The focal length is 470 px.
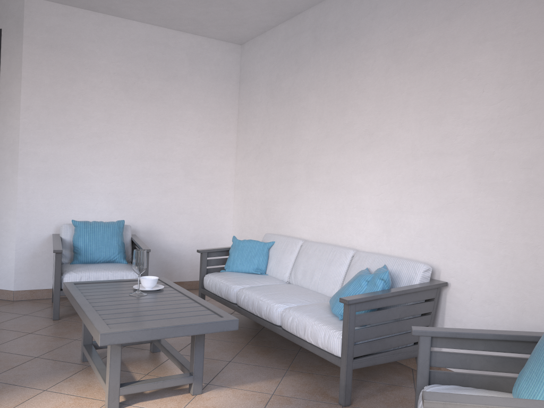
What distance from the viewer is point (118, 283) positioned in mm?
3304

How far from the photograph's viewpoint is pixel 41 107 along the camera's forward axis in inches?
180

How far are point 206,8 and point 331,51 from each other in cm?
134

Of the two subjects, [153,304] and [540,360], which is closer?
[540,360]

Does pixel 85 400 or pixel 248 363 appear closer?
pixel 85 400

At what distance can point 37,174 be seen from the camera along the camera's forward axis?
4.57 m

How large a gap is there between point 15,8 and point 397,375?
4626 mm

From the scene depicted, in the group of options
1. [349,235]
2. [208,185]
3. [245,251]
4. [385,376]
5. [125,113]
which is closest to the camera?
[385,376]

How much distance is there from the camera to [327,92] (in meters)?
4.14

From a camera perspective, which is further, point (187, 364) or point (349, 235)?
point (349, 235)

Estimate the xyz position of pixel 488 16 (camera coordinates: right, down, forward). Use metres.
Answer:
(1.29, -1.12, 2.81)

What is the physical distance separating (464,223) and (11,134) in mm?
4080

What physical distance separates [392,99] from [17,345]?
3.20 m

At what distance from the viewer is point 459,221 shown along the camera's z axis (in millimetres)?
2937

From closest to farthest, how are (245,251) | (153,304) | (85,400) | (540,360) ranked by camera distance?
(540,360)
(85,400)
(153,304)
(245,251)

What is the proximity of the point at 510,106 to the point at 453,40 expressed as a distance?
2.07 feet

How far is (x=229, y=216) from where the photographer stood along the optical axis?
564 cm

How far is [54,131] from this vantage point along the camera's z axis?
15.2 ft

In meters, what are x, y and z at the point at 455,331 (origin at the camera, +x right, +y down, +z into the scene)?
(0.77, 0.54, 1.98)

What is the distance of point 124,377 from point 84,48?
133 inches

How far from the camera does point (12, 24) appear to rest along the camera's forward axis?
4.48 metres

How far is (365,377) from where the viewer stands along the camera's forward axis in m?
3.03

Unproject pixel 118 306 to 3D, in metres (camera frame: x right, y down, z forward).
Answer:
(-0.87, 0.58, 2.66)
